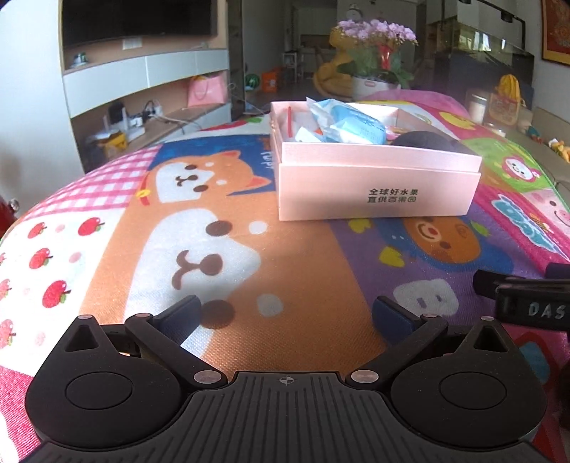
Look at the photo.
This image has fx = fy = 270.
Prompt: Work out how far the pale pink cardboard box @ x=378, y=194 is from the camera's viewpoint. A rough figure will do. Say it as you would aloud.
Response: twenty-two centimetres

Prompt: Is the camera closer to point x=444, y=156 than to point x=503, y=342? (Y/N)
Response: N

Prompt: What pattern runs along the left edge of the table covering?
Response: It has a pink and white checked pattern with red strawberries beside it.

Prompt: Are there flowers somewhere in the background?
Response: Yes, there are.

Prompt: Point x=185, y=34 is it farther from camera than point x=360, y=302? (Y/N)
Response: Y

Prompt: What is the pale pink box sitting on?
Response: A table with a colourful cartoon covering

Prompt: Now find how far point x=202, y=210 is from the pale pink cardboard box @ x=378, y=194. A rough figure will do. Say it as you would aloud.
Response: sixteen centimetres

